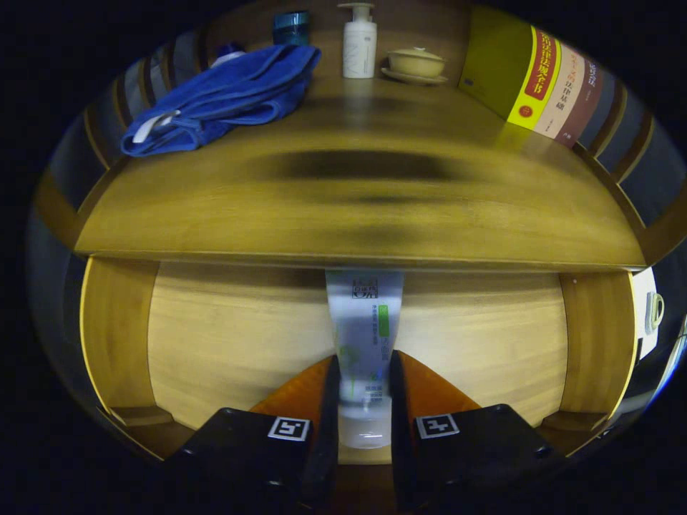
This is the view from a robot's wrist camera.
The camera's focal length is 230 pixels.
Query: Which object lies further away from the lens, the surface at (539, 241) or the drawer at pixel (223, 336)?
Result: drawer at pixel (223, 336)
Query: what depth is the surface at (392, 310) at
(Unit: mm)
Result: 118
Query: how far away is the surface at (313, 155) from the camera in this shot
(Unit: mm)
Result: 120
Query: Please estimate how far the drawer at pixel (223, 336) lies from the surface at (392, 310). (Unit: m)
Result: 0.170
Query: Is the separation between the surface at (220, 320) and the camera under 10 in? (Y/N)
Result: Y
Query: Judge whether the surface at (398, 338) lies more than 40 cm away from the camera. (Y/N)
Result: N
